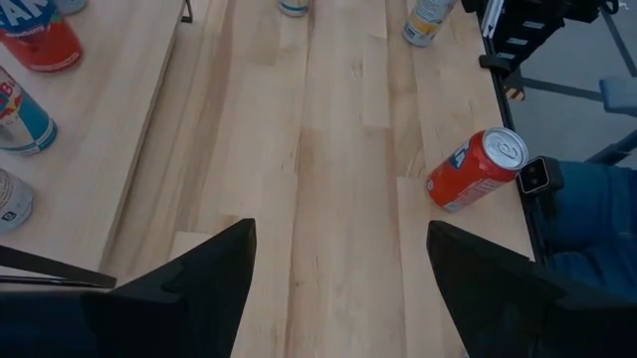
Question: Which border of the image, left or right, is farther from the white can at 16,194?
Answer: Right

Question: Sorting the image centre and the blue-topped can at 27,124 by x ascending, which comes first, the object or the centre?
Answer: The object

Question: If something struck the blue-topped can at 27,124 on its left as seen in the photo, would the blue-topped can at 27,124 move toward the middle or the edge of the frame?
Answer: The middle

